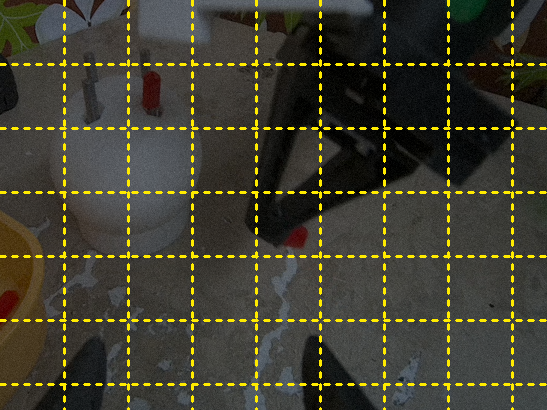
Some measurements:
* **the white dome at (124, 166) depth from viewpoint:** 225 millimeters
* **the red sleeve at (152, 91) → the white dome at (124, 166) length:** 51 millimeters
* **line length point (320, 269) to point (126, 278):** 153 millimeters
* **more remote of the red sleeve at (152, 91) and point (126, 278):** point (126, 278)
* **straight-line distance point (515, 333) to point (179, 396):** 238 millimeters
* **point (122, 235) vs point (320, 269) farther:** point (320, 269)
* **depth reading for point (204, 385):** 234 millimeters
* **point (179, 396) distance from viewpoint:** 226 millimeters
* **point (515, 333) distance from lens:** 305 millimeters
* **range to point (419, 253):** 340 millimeters
